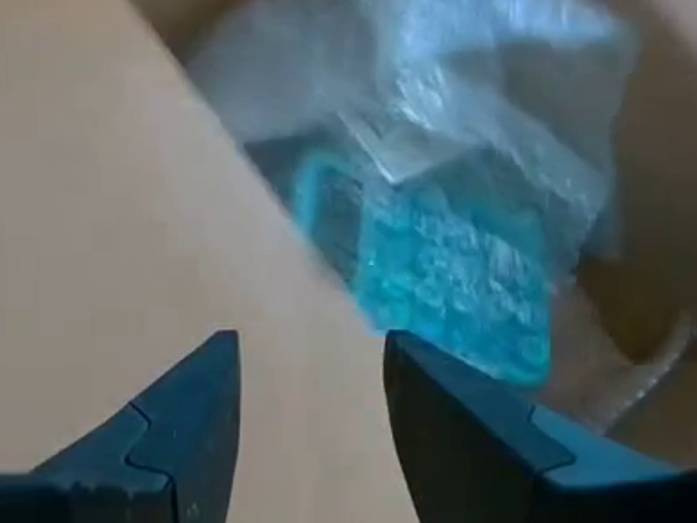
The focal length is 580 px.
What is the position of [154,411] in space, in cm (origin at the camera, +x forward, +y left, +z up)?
(6.9, 2.4, -1.9)

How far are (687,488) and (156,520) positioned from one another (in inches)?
1.64

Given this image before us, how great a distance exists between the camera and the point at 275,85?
0.277m

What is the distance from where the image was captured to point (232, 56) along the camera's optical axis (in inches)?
10.98

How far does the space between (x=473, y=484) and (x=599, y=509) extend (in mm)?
23

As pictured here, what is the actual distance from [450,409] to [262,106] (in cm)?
22.1

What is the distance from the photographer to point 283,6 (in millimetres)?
286

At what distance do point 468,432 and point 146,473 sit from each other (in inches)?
1.60

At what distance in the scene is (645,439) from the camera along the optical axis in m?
0.297

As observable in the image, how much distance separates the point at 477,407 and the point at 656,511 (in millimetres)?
30

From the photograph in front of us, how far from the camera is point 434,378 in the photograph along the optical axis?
0.281ft

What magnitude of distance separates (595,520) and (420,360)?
0.041m

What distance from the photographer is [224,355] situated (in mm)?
90

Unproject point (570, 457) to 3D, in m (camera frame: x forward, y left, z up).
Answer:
(0.065, -0.023, -0.021)

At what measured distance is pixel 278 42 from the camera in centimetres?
28.2

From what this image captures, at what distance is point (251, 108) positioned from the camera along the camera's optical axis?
0.272 metres

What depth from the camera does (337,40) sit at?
0.937 ft

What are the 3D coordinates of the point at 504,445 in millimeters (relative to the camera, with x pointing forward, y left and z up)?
(68, -17, -21)
